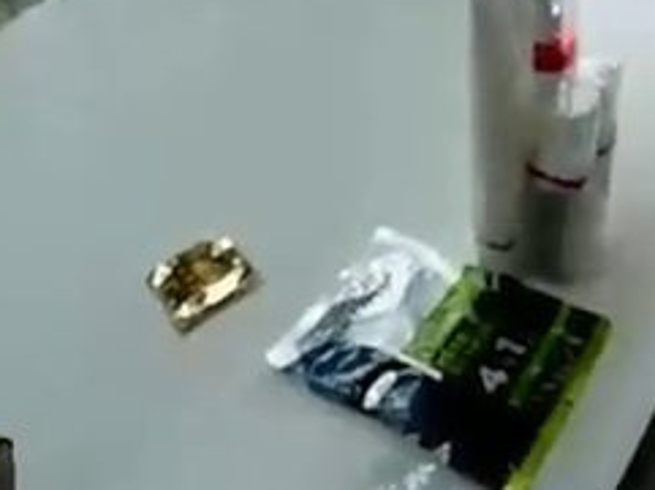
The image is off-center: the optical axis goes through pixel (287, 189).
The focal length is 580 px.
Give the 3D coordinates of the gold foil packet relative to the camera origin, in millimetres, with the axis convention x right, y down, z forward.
(-74, 52, 377)
